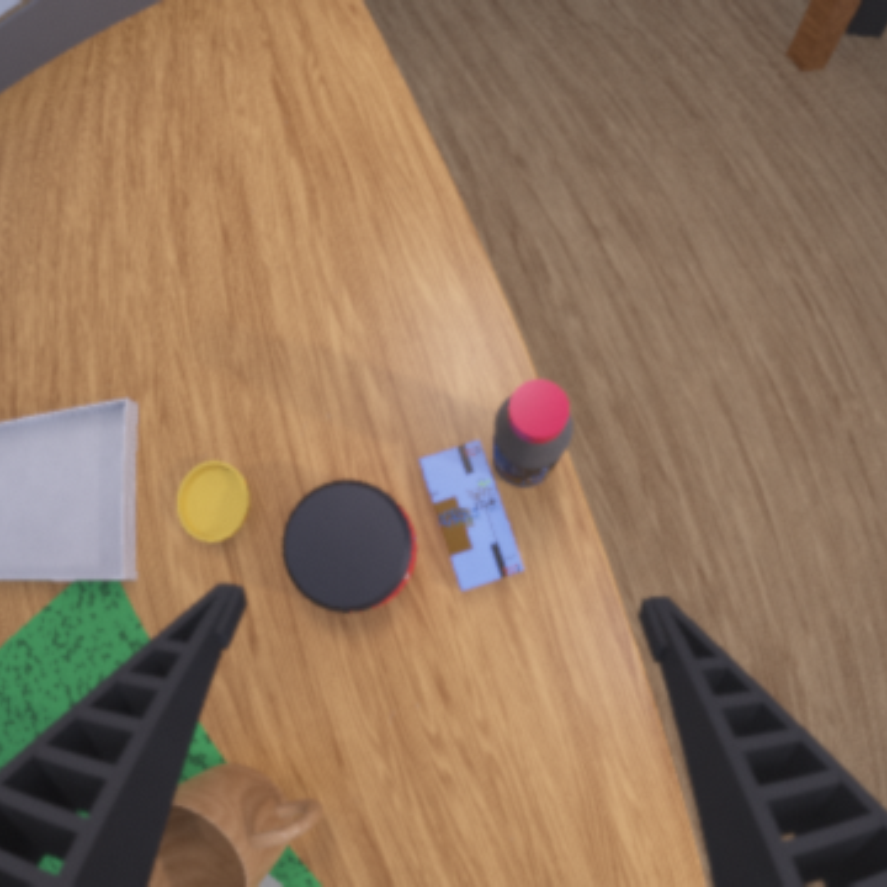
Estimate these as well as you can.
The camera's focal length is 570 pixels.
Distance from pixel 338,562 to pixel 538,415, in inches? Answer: 6.2
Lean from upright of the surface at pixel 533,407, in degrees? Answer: 90
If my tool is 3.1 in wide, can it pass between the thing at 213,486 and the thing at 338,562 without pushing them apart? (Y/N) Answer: N.
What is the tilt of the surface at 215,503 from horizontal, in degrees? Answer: 0
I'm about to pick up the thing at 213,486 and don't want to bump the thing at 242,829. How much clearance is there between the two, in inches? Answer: 6.4
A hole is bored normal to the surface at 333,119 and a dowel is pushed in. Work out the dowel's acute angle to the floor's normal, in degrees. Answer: 0
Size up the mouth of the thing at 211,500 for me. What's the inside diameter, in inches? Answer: 2.1
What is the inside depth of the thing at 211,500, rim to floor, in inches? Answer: 0.3
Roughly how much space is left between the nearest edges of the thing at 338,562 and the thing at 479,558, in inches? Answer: 0.7
